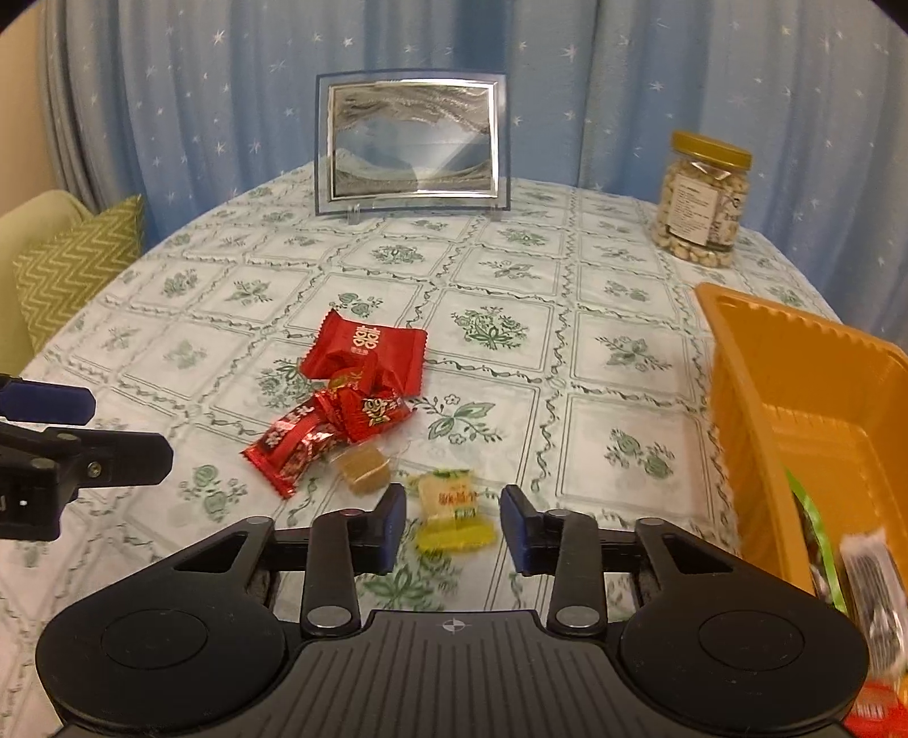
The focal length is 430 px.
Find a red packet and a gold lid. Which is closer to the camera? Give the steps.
Red packet: at (345, 344), depth ~ 23.1 cm
Gold lid: at (717, 152), depth ~ 32.2 cm
Compare the depths: 23.1 < 32.2
Closer to the camera: red packet
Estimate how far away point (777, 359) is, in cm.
21.6
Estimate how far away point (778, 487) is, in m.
0.113
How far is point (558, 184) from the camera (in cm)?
60.4
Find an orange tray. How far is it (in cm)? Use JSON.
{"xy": [808, 393], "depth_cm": 21.8}
